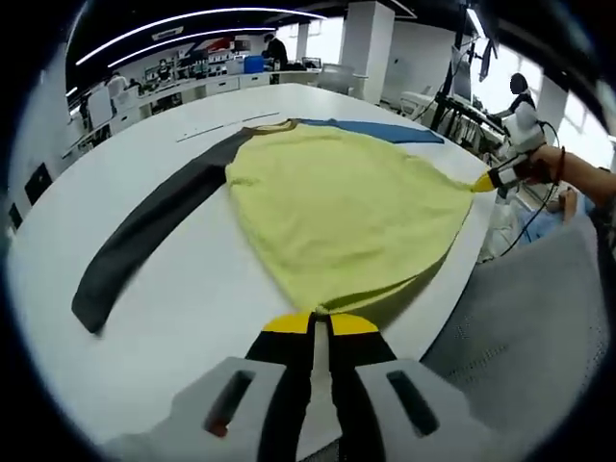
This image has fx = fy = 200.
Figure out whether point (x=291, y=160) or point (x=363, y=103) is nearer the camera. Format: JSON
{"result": "point (x=291, y=160)"}
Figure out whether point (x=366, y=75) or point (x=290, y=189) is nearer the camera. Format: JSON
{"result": "point (x=290, y=189)"}
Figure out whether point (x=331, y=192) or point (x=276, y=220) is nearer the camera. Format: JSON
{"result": "point (x=276, y=220)"}
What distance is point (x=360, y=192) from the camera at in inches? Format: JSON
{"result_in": 10.4}
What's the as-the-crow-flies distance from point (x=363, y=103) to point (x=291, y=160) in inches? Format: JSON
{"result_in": 24.1}
